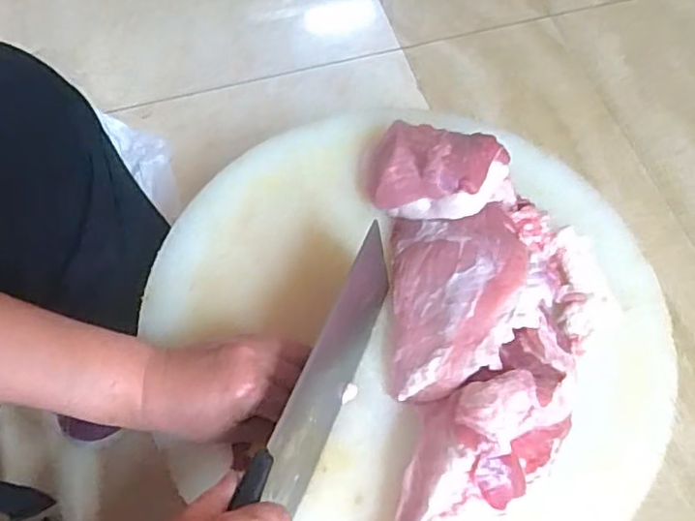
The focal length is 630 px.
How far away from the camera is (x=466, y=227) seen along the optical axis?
490 mm

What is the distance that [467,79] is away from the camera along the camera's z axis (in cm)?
100.7

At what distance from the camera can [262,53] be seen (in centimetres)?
100.7

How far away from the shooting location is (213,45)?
1002 millimetres

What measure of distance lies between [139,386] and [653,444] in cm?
35.7

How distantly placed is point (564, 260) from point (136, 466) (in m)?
0.52

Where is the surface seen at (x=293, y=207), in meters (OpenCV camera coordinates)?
(-0.046, -0.045, 0.540)

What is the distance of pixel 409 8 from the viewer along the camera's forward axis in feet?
3.48

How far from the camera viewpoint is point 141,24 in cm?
104.7

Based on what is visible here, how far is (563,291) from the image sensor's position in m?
0.49

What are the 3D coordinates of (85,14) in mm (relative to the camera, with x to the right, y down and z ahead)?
(-450, -423, 1083)

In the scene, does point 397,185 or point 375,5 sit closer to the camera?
point 397,185

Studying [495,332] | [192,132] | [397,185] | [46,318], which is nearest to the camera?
[46,318]

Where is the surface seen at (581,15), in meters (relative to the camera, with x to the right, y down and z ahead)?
(0.399, -0.417, 1.076)

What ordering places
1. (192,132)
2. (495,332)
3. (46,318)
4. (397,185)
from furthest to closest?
(192,132) > (397,185) > (495,332) > (46,318)

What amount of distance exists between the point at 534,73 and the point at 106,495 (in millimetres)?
860

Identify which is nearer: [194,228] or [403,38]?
[194,228]

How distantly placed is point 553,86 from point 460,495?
0.79 meters

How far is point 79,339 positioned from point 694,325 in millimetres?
741

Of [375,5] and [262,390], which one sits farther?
[375,5]

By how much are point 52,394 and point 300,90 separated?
70.7 centimetres

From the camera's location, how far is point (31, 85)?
0.44 metres

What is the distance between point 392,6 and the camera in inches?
41.95
